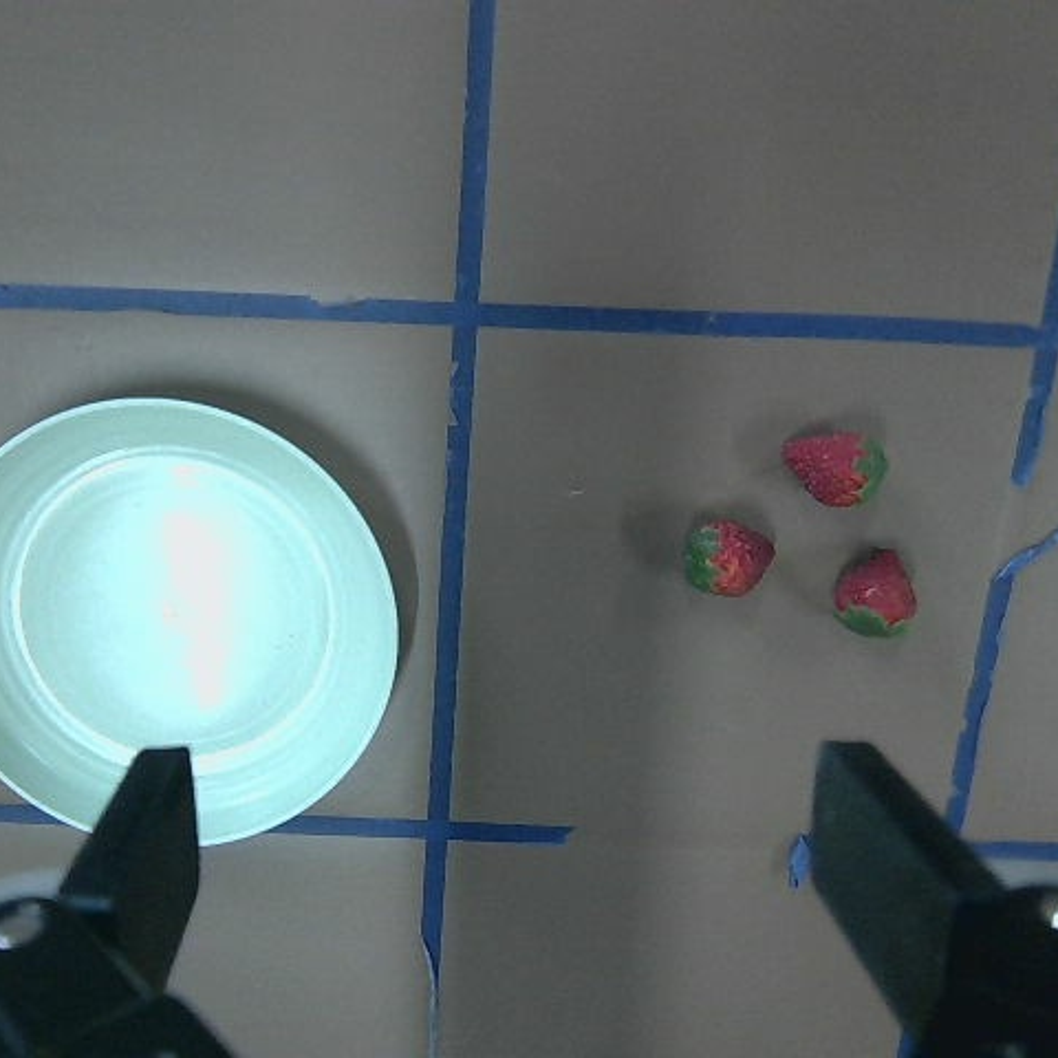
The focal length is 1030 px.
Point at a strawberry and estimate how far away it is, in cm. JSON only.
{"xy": [838, 468], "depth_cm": 40.6}
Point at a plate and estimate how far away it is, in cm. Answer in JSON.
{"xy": [153, 578], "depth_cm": 44.3}
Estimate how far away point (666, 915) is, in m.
0.494
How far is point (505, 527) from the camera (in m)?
0.443
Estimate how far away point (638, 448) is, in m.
0.433
